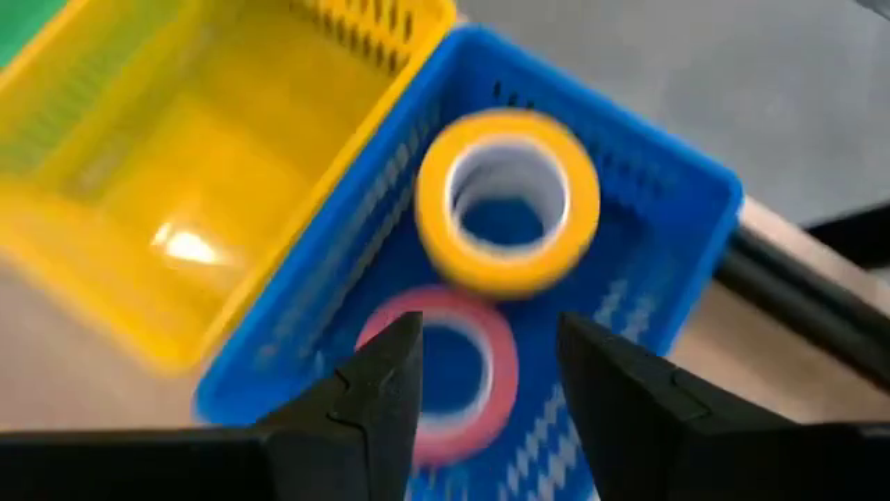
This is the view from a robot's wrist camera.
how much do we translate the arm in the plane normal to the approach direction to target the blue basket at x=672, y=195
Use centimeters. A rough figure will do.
7 cm to the right, 2 cm up

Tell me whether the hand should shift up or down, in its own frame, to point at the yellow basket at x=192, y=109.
up

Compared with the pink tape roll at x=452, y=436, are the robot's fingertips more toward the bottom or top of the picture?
top

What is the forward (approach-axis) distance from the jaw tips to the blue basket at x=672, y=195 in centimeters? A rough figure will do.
~7 cm

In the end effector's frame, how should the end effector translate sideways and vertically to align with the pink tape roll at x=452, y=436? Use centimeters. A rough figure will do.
1 cm to the left, 6 cm down

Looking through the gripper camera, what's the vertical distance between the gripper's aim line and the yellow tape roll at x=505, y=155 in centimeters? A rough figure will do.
3 cm up

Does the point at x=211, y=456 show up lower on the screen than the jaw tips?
yes

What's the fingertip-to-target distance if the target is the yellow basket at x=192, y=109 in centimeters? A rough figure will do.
~18 cm

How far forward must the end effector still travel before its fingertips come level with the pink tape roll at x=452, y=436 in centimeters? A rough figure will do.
~3 cm

